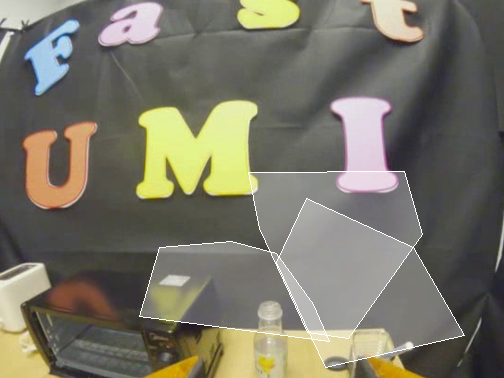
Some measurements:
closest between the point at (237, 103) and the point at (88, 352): the point at (88, 352)
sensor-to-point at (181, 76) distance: 82.1 cm
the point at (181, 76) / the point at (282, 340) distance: 81.5 cm
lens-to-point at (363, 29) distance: 74.3 cm
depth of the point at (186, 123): 81.1 cm
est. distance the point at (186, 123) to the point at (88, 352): 69.4 cm
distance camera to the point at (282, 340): 44.7 cm
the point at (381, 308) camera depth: 72.5 cm
